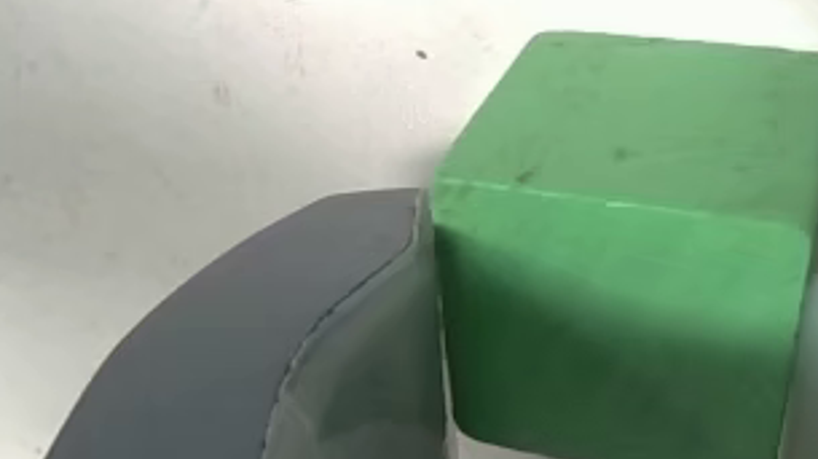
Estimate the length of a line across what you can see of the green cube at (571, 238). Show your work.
Real size ≈ 3.8 cm
Edge pixels: (432, 213), (805, 280)
Size in pixels = √((805 − 432)² + (280 − 213)²) = 379 px
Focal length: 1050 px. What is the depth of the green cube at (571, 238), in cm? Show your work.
Depth = focal length × real size ÷ size in pixels = 1050 × 3.8 ÷ 379 = 10.5 cm
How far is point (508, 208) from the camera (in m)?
0.11
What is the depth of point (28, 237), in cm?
21.1
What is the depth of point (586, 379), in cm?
11.4
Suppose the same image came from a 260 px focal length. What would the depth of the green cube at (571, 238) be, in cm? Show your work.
Depth = focal length × real size ÷ size in pixels = 260 × 3.8 ÷ 379 = 2.6 cm
